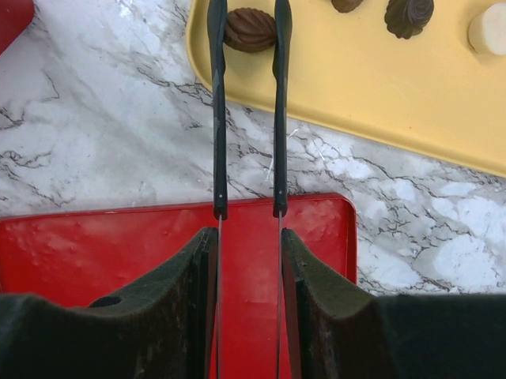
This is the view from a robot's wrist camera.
### Determine whether the red tray @ 66,256 must move left or right to become horizontally centred in the image.
right

### Is the dark chocolate @ 403,27 over to the left of my hand? (yes/no)
no

### Relative to the red tray @ 66,256, which way is the yellow tray @ 491,114 in the photo: right or left?
right

### On screen, must the dark chocolate @ 403,27 move down or up to reach the yellow tray @ 491,114?
down

### To land on the red tray @ 66,256, should the yellow tray @ 491,114 move up or down on screen?
down

